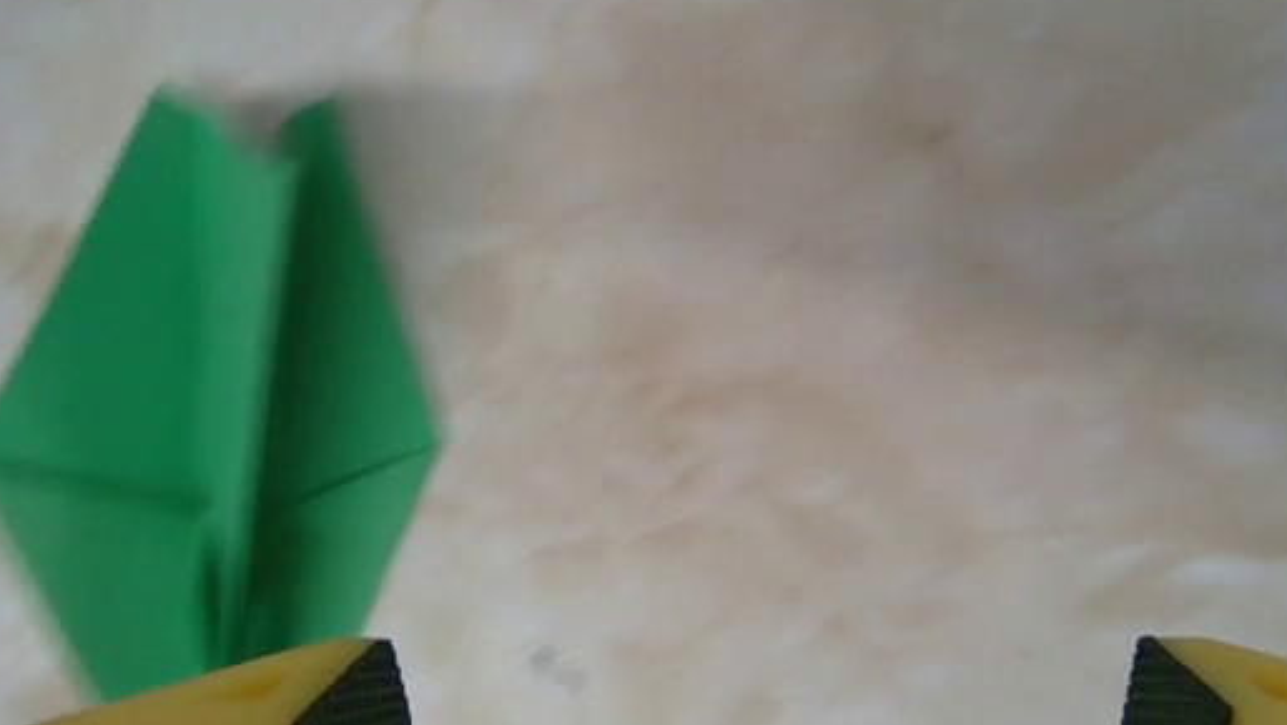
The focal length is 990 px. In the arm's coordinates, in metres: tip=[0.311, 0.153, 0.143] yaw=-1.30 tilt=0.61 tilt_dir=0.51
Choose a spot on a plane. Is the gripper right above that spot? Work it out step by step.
Plane: at (211, 405)
Spot straight below the gripper: (860, 547)
Offset right in the image ≈ -0.153 m
Offset up in the image ≈ 0.033 m
Image right, in the arm's axes = (cos(yaw), sin(yaw)) = (cos(-1.30), sin(-1.30)) = (0.267, -0.964)
Image up, in the arm's axes = (-sin(yaw), cos(yaw)) = (0.964, 0.267)
Move = offset right × image right + offset up × image up = -0.153 × (0.267, -0.964) + 0.033 × (0.964, 0.267) = (-0.009, 0.156) m
New position = tip + move = (0.311, 0.153) + (-0.009, 0.156) = (0.302, 0.309) m
Length of the move = √((-0.009)² + 0.156²) = 0.156 m
Lined up (within 0.02 m)? 0.156 ≥ 0.02, so no
